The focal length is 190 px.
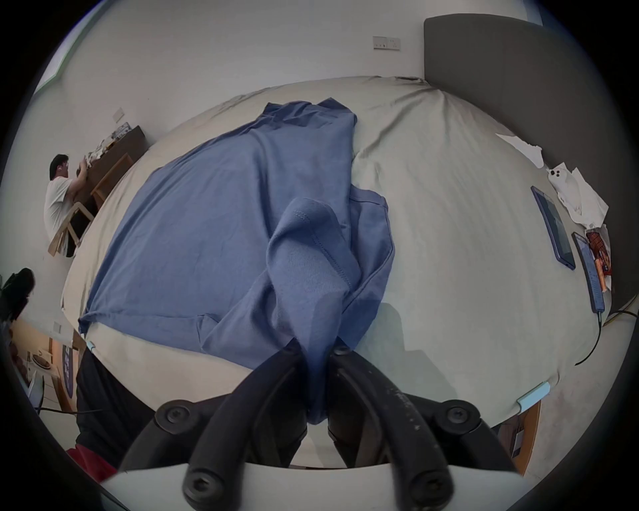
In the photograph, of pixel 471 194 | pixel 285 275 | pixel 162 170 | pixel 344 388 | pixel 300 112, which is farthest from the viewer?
pixel 162 170

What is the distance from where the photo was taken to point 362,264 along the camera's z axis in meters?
0.167

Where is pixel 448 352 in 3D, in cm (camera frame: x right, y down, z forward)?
(10.6, 8.0, 11.9)

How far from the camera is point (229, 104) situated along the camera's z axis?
805mm

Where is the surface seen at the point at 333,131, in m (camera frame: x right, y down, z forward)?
(0.026, -0.224, 0.294)

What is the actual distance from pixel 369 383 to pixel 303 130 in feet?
1.383

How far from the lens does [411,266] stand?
161 millimetres

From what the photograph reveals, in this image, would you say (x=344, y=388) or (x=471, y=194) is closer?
(x=344, y=388)

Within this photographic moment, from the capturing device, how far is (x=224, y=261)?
0.624 ft

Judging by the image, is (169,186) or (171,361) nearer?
(171,361)

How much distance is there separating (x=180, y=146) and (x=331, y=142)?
65.5 centimetres

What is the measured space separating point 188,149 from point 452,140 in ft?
2.413

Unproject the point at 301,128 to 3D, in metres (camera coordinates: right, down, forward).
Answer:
(-0.040, -0.275, 0.348)

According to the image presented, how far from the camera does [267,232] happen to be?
200 millimetres

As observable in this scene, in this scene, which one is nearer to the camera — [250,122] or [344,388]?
[344,388]

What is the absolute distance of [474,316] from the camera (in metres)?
0.127

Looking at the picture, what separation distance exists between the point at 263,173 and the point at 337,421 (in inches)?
11.90

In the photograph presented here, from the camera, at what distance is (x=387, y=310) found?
14.6 cm

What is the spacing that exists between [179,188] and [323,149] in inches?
12.04

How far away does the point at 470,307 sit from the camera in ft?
0.433

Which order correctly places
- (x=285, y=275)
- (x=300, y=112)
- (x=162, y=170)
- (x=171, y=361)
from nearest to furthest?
(x=285, y=275) < (x=171, y=361) < (x=300, y=112) < (x=162, y=170)

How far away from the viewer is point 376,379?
2.46 inches

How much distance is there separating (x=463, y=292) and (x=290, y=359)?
0.523 feet
